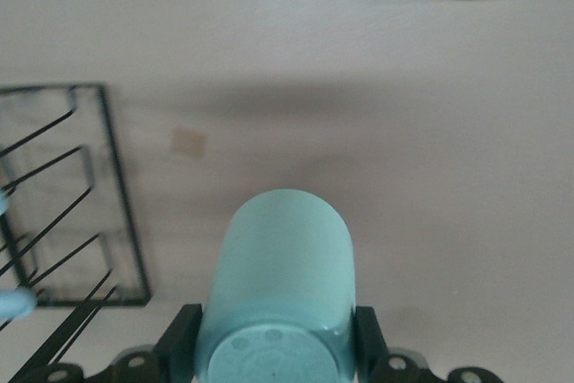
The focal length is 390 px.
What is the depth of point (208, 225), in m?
0.38
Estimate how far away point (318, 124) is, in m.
0.34
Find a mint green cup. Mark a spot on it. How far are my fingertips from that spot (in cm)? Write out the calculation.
Where the fingertips would meet: pixel (281, 324), depth ≈ 16.4 cm
Mint green cup: pixel (274, 360), depth ≈ 12.6 cm
Forward = object depth − fingertip depth = 12.6 − 16.4 = -3.8 cm
Right of the fingertips ≈ 0.0 cm
Down from the fingertips ≈ -0.2 cm
Total distance = √(forward² + right² + down²) = √((-3.8)² + 0.0² + (-0.2)²) = 3.8 cm
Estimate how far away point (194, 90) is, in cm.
33.6
